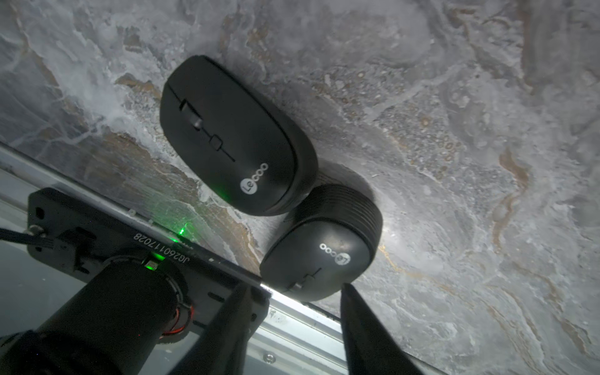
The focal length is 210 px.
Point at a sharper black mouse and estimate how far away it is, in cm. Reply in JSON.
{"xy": [323, 247], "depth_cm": 12.5}
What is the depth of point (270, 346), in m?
0.218
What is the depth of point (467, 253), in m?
0.153
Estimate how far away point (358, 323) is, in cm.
7.1
